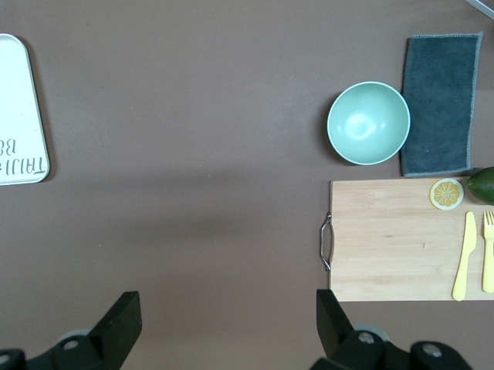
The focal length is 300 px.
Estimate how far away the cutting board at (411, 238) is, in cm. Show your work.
Real size ≈ 23.6 cm
Edges: (411, 178), (413, 299)
Size in the image = √((413 − 411)² + (299 − 178)²) = 121 px
Depth = focal length × real size ÷ size in the image = 300 × 23.6 ÷ 121 = 58.5 cm
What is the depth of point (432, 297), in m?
0.569
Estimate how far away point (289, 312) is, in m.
0.595
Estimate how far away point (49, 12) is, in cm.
52.3
